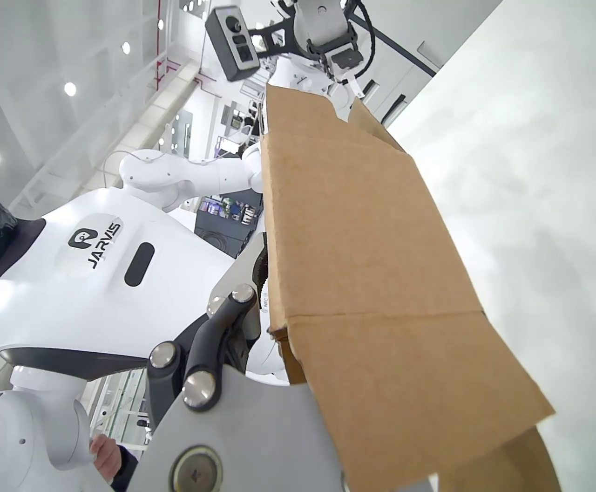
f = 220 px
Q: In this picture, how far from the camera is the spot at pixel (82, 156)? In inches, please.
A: The camera is 157.2 inches from the spot at pixel (82, 156).
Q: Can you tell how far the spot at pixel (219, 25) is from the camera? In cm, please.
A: Roughly 21.6 centimetres from the viewpoint.
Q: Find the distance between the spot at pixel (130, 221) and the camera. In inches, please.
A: The spot at pixel (130, 221) sits about 13.3 inches away.
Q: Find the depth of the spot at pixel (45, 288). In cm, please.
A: Somewhere near 26.8 centimetres.
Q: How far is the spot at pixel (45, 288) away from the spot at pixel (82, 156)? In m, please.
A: I get 5.365 metres.
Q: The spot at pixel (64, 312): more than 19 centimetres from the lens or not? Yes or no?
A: Yes
